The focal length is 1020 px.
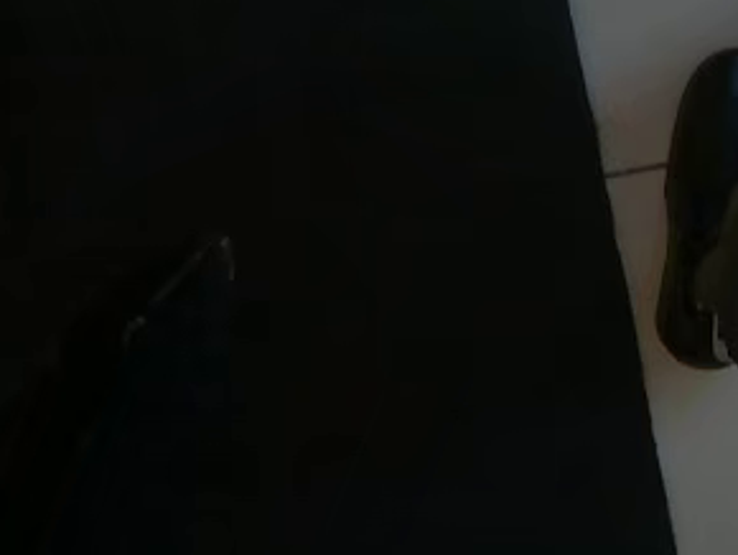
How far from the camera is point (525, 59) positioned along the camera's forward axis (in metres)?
0.597

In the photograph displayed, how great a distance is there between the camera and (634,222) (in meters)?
0.609

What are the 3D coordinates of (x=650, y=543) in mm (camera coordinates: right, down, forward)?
(180, 169, 650)

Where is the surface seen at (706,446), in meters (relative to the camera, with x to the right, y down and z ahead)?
(0.211, 0.106, 0.631)

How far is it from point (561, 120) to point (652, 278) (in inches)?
4.43

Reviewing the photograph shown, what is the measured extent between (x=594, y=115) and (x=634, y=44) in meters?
0.049

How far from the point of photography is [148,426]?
87 mm

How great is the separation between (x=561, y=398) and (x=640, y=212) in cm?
12.6

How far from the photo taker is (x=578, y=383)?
0.634 metres

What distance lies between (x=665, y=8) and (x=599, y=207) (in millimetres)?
125

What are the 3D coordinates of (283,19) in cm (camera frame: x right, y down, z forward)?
(-5.1, -15.6, 61.1)

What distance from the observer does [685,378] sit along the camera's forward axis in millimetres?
624

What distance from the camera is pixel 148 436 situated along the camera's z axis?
0.087m

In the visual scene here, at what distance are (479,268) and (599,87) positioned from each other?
132mm

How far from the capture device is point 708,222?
572 millimetres

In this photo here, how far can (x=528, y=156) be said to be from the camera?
0.609 m

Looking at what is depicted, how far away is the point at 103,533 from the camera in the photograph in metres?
0.078
